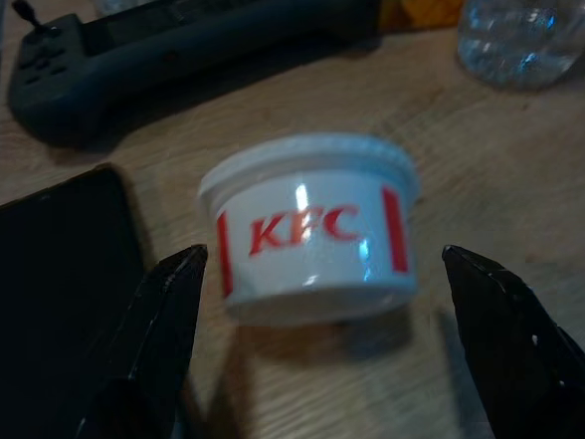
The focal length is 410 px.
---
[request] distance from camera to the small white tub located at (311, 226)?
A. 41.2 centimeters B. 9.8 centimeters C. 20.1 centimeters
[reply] B
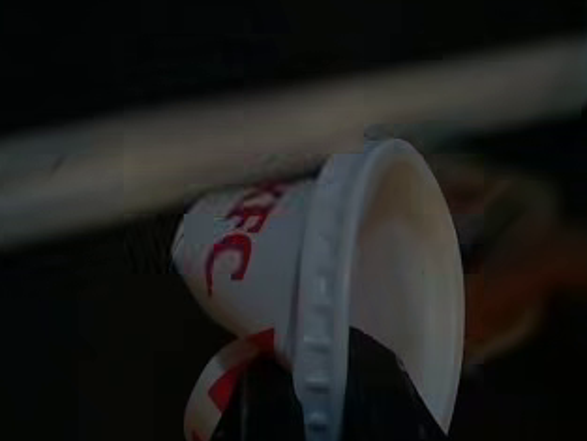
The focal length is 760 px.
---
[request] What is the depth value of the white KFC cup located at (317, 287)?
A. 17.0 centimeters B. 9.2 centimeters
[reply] B
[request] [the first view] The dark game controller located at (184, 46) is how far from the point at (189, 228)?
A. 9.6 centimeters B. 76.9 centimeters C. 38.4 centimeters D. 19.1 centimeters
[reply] A
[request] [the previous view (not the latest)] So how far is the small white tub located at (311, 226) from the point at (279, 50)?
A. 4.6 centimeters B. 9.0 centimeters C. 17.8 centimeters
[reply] C
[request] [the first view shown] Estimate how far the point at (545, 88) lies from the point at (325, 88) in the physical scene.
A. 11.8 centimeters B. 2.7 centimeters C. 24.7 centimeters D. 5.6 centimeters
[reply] A
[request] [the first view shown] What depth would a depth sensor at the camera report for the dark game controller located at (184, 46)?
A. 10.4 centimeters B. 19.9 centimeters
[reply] B
